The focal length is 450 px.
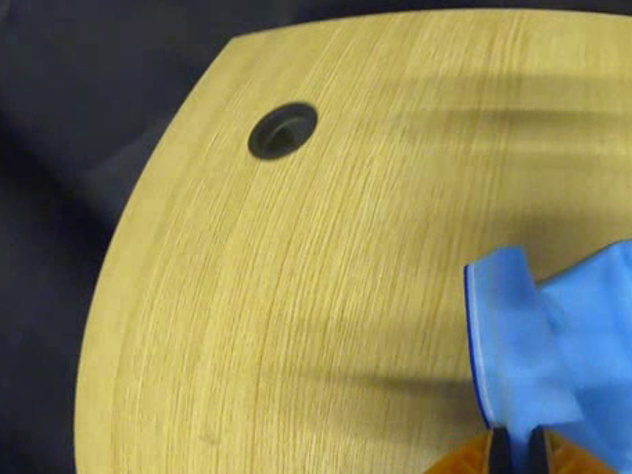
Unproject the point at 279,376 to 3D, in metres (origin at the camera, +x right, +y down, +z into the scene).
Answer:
(-0.027, 0.090, 0.253)

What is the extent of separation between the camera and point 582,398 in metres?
0.155

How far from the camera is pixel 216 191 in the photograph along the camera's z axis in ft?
1.138

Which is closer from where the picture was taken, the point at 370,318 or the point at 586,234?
the point at 586,234

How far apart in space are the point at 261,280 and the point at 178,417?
4.93 inches

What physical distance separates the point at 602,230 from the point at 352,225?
5.81 inches

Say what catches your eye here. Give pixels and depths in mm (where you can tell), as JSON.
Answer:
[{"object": "wooden table", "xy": [298, 338], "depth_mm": 257}, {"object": "sleeve", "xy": [506, 338]}]

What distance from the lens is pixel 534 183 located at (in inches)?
9.06

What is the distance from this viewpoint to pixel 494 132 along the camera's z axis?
0.850 ft

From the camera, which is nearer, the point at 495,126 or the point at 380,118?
the point at 495,126

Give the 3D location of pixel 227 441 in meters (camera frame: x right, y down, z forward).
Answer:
(-0.069, 0.138, 0.254)

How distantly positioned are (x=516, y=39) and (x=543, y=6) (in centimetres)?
4.8

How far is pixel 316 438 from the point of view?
0.741 feet

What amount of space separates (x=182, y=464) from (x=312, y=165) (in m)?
0.251

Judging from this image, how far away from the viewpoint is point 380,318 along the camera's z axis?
238mm

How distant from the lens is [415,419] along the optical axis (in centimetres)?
20.5

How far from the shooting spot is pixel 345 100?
1.087ft

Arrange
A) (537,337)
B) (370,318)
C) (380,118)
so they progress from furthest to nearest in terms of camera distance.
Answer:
(380,118)
(370,318)
(537,337)
